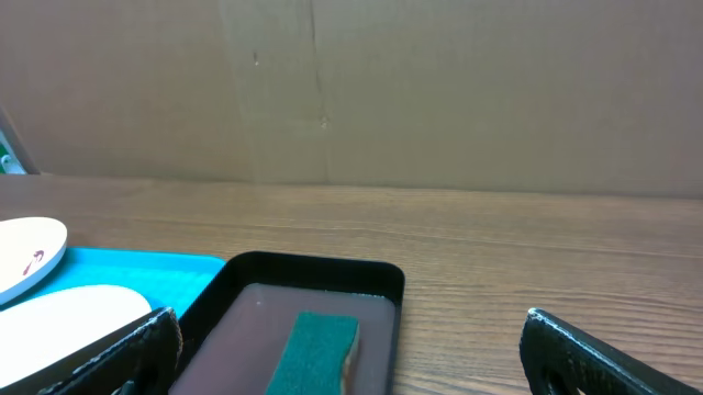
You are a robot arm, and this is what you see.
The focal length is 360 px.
Q: With the camera at the origin and axes x right, y down, z forward, what are the coordinates of the sponge in cm?
A: (-2.7, 12.8, 25.6)
